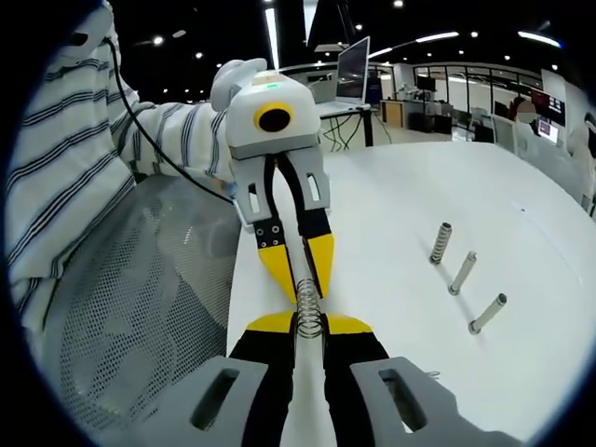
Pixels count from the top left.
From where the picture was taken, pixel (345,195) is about 37.8 centimeters away.
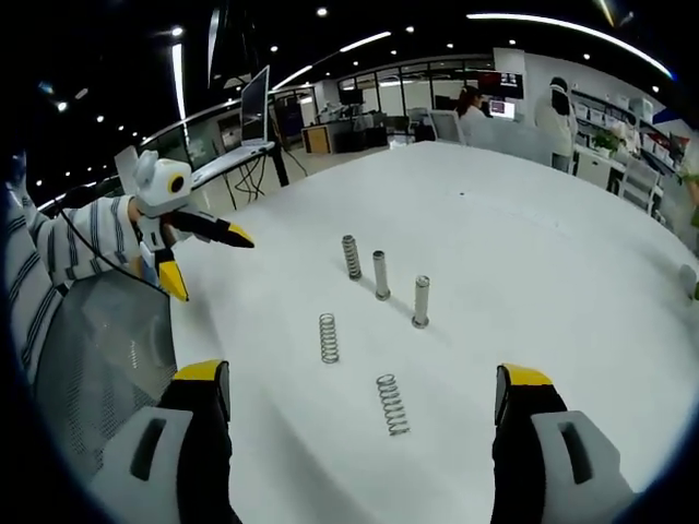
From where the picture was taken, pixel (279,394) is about 18.0 centimeters away.
